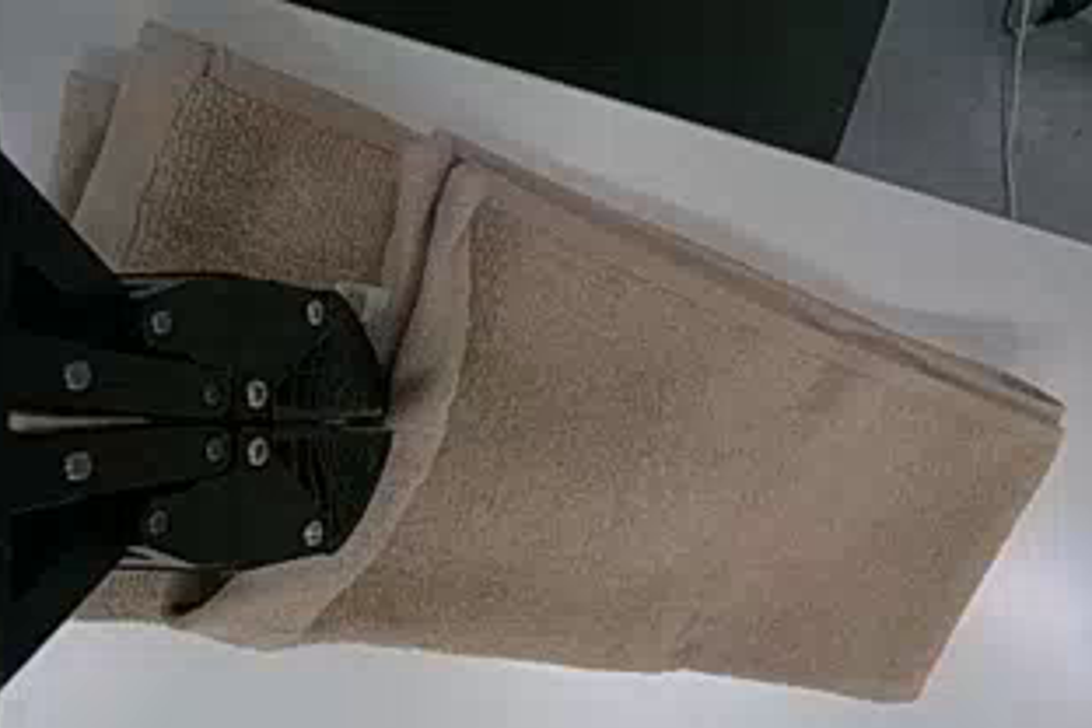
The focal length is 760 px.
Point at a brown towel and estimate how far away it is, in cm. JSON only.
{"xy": [719, 498], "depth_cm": 31.6}
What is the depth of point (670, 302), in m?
0.268
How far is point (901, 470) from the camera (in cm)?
34.9
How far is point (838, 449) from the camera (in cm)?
33.0
